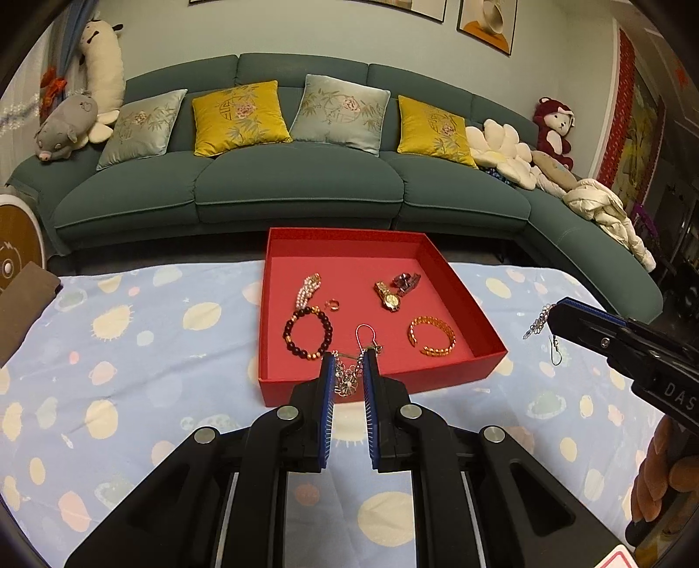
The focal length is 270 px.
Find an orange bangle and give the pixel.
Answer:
[433,337]

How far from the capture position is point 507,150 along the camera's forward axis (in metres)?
1.272

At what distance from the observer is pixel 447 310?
1.154 ft

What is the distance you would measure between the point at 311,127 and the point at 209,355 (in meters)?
1.111

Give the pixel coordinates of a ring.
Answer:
[333, 305]

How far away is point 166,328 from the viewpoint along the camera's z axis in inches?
10.22

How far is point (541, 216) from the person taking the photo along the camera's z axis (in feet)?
3.245

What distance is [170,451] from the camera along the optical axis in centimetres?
16.4

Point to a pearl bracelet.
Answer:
(308,291)

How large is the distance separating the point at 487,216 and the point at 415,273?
2.636ft

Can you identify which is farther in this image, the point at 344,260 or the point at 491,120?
the point at 491,120

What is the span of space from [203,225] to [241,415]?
2.577ft

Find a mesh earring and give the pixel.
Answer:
(540, 326)

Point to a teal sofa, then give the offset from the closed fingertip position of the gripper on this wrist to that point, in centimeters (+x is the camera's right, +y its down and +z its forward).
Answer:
(297,192), offset (-16.4, -34.5, 65.3)

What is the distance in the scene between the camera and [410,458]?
0.065 meters

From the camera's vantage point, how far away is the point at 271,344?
10.66 inches

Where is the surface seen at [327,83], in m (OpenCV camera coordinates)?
(-0.111, -0.988, 0.987)

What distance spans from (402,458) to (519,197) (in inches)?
52.49

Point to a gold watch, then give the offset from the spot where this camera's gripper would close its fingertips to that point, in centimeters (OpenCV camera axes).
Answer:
(388, 297), offset (4.7, -3.0, 21.0)

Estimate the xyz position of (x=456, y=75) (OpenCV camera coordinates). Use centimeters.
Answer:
(68.1, -140.4, 122.2)

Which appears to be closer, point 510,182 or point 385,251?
point 385,251

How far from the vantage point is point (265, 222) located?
83.5 centimetres
